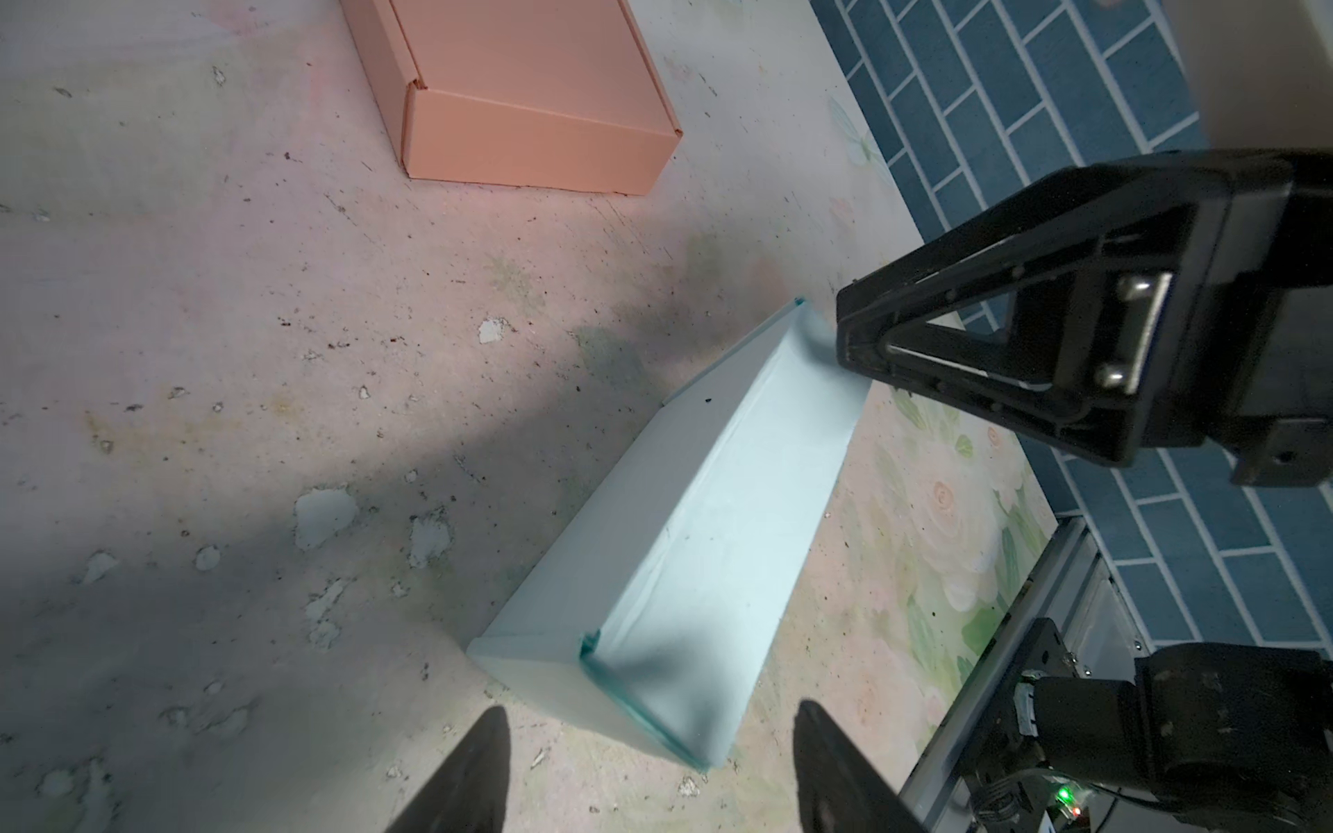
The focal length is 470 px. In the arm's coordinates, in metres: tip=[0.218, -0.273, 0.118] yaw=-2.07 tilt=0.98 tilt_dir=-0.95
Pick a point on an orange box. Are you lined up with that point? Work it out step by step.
Orange box: at (521, 94)
Going straight down, the gripper lands at: (629, 723)
Offset right in the picture ≈ -0.026 m
Offset up in the picture ≈ 0.238 m
Picture right, in the arm's axes = (cos(yaw), sin(yaw)) = (cos(-2.07), sin(-2.07)) = (-0.479, -0.878)
Picture up, in the arm's axes = (-sin(yaw), cos(yaw)) = (0.878, -0.479)
Move = offset right × picture right + offset up × picture up = -0.026 × (-0.479, -0.878) + 0.238 × (0.878, -0.479) = (0.221, -0.091) m
Goal = tip + move = (0.218, -0.273) + (0.221, -0.091) = (0.439, -0.364) m
Length of the move = √(0.221² + (-0.091)²) = 0.239 m
Lined up (within 0.02 m)? 0.239 ≥ 0.02, so no
